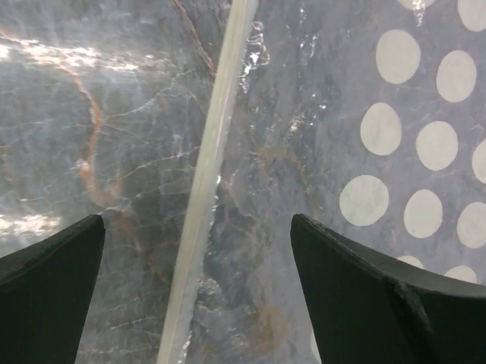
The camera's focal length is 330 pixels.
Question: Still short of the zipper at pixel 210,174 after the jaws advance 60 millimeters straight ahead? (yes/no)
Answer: No

